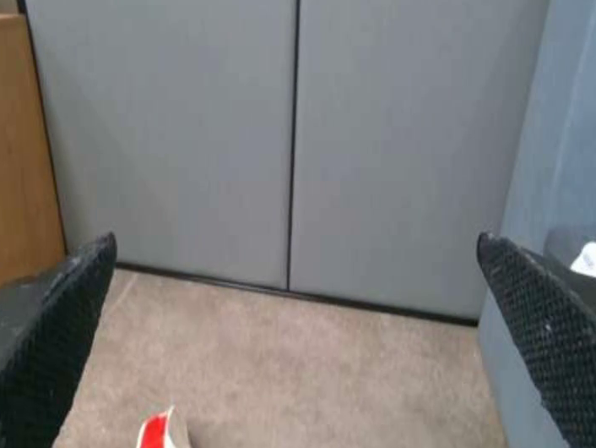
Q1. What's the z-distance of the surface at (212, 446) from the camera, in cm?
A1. about 60.1 centimetres

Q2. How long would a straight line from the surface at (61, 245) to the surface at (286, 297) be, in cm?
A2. about 56.5 centimetres

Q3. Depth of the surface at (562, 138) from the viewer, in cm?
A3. about 57.2 centimetres

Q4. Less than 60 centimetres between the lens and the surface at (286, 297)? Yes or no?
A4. no

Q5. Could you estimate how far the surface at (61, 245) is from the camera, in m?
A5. about 0.961 metres

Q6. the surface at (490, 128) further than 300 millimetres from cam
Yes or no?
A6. yes

